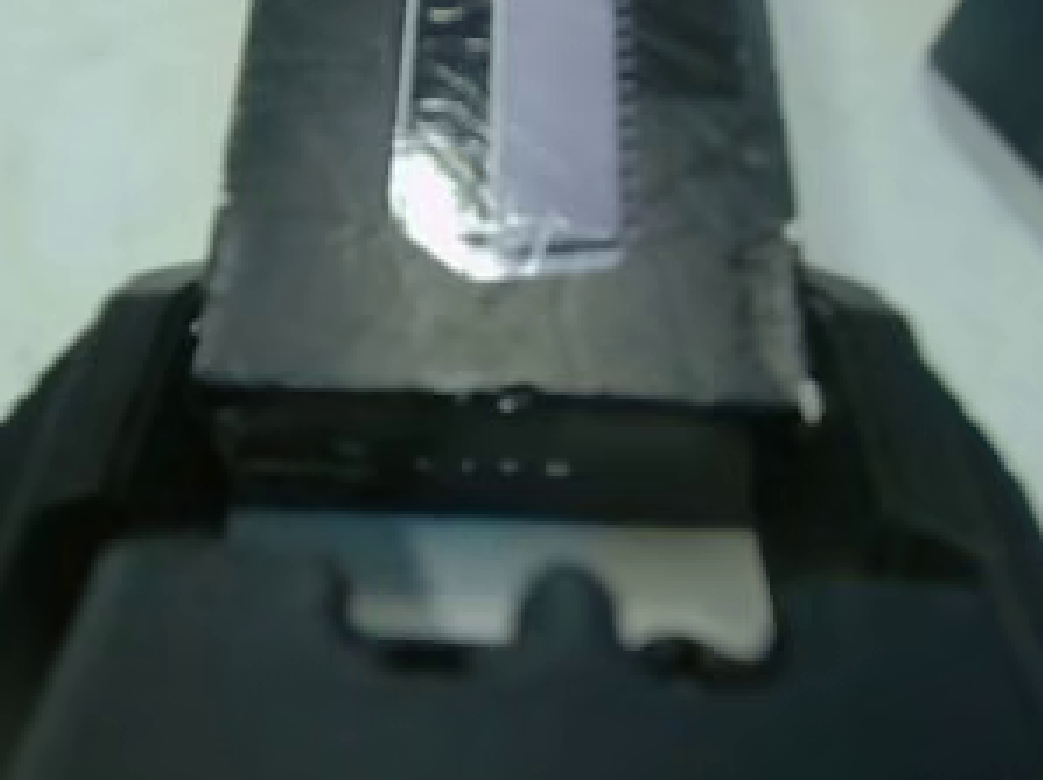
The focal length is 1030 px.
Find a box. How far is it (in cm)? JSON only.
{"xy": [502, 285], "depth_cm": 9.2}
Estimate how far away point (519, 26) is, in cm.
10.6
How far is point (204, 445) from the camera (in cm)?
9.6
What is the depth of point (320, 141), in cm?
9.9
